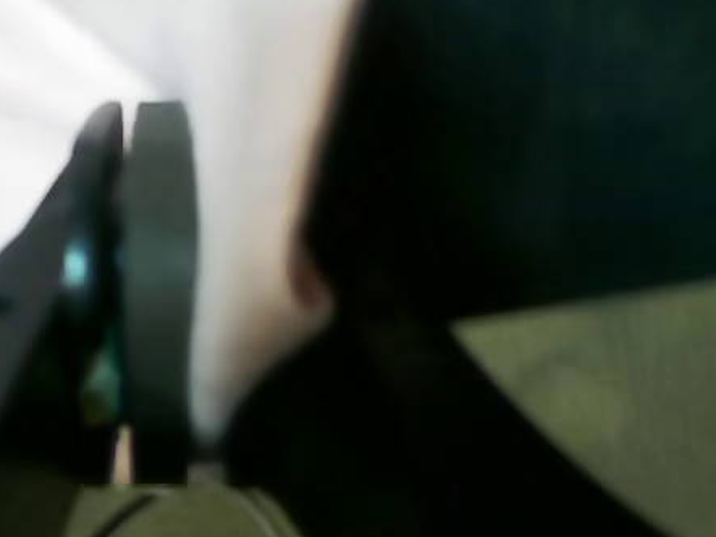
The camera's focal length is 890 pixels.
Prompt: What's the z-distance of pixel (561,264) from the camera (inches)? Reply in plain English.
Response: About 5.5 in from the camera.

Prompt: Give me the range from the camera to pixel (58,241). Report lengths in inches. Reply in plain English.
Response: About 3.4 in from the camera.

Prompt: Distance of pixel (10,387) from the lens (inches)? Reply in plain English.
Response: The camera is 2.7 in from pixel (10,387).

Prompt: Does pixel (539,212) fall at a range of less than 2 in from the camera? Answer yes or no.
Response: No

Prompt: I want to know how far pixel (26,474) is from the camera. Report lengths in inches. Reply in plain English.
Response: Around 2.9 in.

Prompt: Camera distance of pixel (509,269) (inches)? Reply in plain English.
Response: Roughly 5.6 in from the viewpoint.

Prompt: Camera distance of pixel (690,149) (inches)? Reply in plain English.
Response: Close to 5.2 in.

